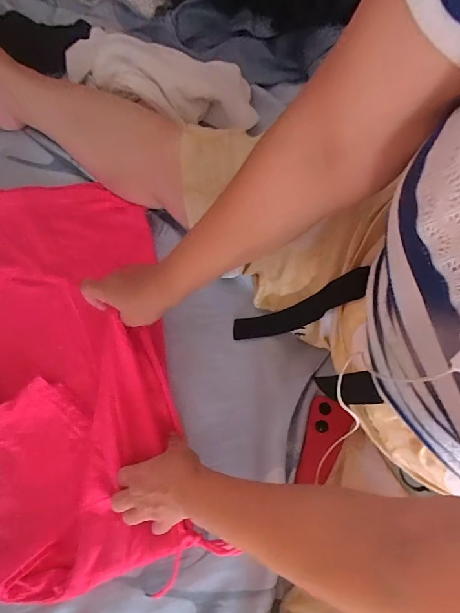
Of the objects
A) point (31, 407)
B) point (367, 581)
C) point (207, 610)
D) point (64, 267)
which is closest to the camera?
point (367, 581)

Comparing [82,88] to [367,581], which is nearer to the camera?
[367,581]

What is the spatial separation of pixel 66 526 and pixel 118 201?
46.4 centimetres

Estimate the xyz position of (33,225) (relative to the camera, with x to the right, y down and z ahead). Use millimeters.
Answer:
(-300, -116, 592)

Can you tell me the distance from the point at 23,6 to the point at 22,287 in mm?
575

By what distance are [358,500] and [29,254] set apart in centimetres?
55.3

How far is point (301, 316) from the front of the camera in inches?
19.07

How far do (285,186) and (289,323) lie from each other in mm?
212

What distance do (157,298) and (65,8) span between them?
689mm

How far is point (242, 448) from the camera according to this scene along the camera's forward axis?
17.36 inches

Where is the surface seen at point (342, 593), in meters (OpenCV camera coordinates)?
(0.068, 0.174, 0.200)

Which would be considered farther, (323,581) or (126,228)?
(126,228)

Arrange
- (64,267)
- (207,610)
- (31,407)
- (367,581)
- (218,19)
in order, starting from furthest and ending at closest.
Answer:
(218,19) → (64,267) → (31,407) → (207,610) → (367,581)

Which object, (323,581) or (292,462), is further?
(292,462)

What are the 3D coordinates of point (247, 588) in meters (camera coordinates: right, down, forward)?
(0.020, 0.331, 0.388)

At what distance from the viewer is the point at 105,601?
14.81 inches

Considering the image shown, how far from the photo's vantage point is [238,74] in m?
0.68

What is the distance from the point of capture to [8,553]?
14.16 inches

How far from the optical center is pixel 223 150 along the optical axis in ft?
1.63

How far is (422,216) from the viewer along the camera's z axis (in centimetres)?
22.5

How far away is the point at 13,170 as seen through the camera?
638 millimetres

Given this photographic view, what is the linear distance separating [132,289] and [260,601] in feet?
1.22

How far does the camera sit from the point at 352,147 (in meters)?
0.29
